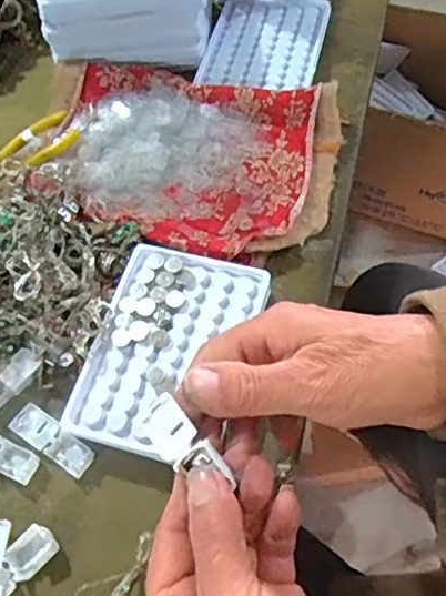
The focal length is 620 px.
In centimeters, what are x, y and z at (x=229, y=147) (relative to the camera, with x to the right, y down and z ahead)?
(0.5, -11.5, 46.5)

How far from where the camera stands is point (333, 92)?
455mm

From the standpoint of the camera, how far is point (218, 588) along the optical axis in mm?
246

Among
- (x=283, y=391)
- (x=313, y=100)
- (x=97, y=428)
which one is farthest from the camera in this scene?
(x=313, y=100)

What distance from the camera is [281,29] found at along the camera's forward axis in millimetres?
524

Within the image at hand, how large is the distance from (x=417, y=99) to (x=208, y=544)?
1.140m

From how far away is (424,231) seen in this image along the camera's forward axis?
1.208 m

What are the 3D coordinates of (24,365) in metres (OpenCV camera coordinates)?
(-0.123, 0.042, 0.392)

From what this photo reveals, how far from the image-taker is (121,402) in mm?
373

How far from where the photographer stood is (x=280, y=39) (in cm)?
51.7

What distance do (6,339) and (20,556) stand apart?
4.95 inches

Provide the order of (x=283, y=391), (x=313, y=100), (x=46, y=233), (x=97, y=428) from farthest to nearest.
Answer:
(x=313, y=100) → (x=46, y=233) → (x=97, y=428) → (x=283, y=391)

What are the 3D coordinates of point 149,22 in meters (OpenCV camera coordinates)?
(-0.059, -0.218, 0.482)

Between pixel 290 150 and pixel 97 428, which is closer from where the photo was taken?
pixel 97 428

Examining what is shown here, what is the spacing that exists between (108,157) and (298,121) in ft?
0.479

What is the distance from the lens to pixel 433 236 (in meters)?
1.206

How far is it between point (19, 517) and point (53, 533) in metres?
0.024

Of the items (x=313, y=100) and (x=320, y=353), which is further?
(x=313, y=100)

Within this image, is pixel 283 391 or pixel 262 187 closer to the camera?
pixel 283 391

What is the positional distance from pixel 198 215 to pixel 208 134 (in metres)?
0.074

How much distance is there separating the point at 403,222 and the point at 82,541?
1001 mm

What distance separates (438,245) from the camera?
1205 mm

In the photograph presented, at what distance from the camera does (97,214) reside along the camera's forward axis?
0.426 metres
